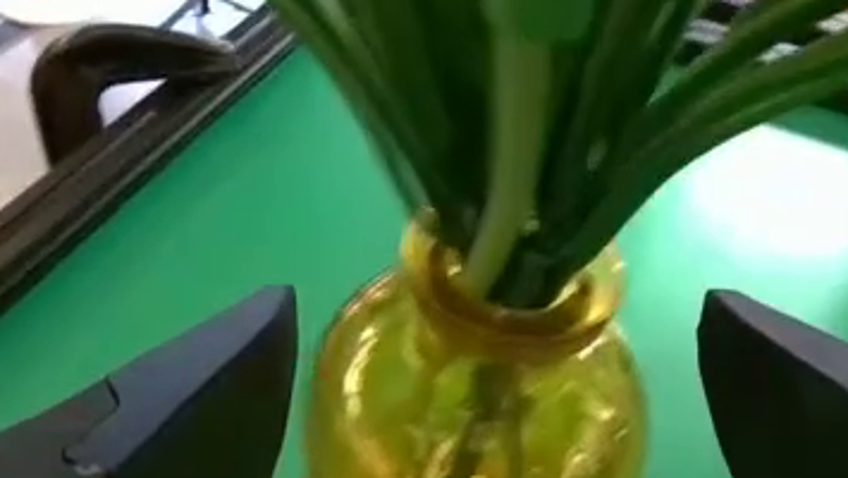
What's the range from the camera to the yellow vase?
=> I'd say 10.1cm.
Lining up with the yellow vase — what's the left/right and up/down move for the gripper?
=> Shift 0.5cm to the left and 0.9cm down.
